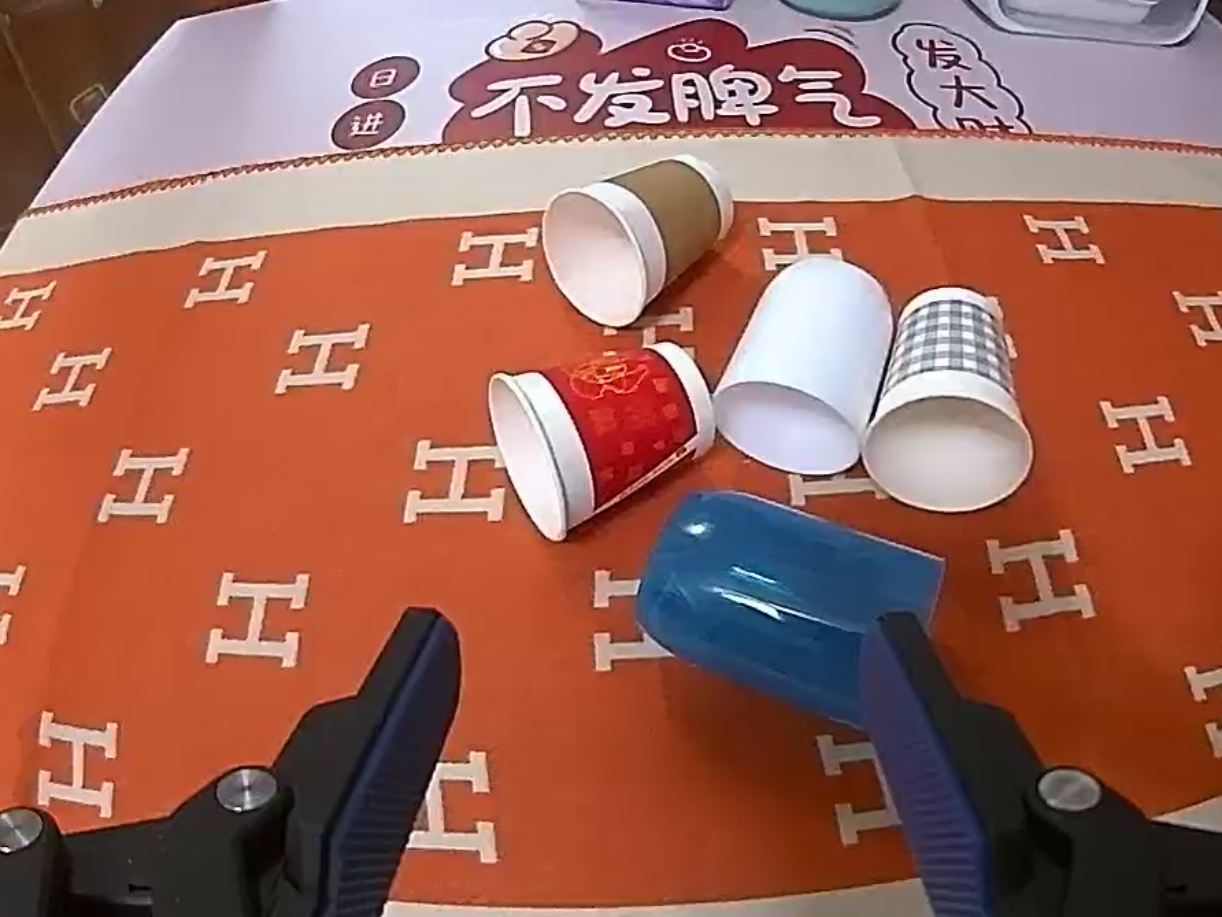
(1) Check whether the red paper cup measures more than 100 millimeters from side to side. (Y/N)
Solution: N.
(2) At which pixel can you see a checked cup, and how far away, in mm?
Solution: x=944, y=398, 325 millimeters
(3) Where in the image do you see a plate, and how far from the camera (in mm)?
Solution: I don't see a plate.
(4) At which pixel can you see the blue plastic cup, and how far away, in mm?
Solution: x=781, y=598, 286 millimeters
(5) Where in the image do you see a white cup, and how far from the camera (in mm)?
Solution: x=803, y=365, 353 millimeters
